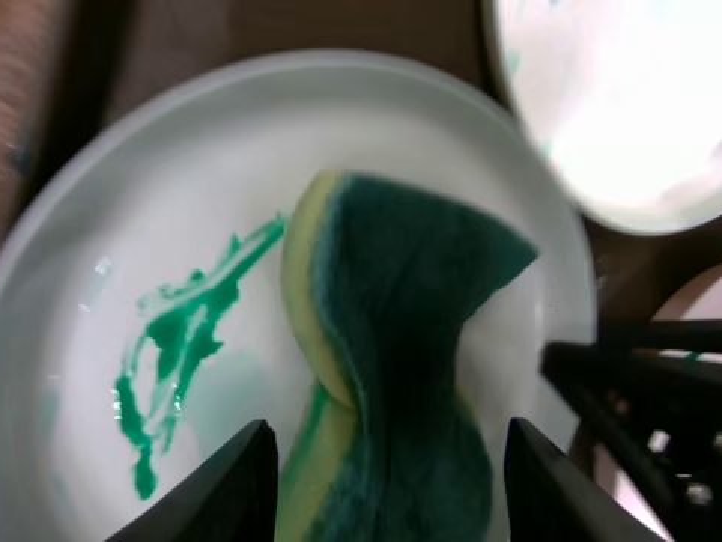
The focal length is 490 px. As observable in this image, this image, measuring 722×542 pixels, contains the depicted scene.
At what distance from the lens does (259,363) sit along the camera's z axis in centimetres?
15.2

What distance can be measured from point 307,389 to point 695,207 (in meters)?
0.168

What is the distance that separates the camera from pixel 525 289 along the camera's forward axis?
18.3cm

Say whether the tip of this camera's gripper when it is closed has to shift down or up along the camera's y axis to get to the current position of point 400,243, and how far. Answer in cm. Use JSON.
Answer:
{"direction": "up", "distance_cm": 4.1}

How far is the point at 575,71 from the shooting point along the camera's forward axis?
0.175m

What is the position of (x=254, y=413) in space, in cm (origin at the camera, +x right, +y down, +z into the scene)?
(-3.3, 4.4, 15.4)

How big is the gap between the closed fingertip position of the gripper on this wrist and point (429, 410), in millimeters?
47

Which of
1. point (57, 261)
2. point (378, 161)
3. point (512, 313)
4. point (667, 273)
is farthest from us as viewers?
point (667, 273)

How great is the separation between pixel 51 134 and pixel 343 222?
0.074 meters

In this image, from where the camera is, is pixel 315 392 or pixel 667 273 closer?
pixel 315 392

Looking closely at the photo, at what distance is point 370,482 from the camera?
0.441ft

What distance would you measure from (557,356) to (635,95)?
0.111 m

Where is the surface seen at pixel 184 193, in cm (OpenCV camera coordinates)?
(-4.8, -2.1, 13.5)

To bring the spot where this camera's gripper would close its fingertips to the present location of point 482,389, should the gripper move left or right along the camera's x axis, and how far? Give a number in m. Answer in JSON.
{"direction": "right", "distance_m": 0.042}

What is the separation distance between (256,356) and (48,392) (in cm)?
5.3

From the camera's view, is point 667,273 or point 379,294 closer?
point 379,294

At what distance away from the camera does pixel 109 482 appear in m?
0.141

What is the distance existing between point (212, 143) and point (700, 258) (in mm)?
230

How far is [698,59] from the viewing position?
197 mm

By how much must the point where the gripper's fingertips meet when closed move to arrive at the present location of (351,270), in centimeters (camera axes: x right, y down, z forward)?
(-0.8, -3.4, 2.8)

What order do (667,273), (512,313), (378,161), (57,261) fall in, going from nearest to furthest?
(57,261) → (378,161) → (512,313) → (667,273)

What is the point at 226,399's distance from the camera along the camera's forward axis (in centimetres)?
15.0

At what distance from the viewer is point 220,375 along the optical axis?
0.148 meters

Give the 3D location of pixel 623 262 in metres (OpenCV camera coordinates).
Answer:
(0.116, -0.004, 0.209)

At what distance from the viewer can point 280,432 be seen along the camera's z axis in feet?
0.520

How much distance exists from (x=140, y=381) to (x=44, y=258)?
0.134 feet
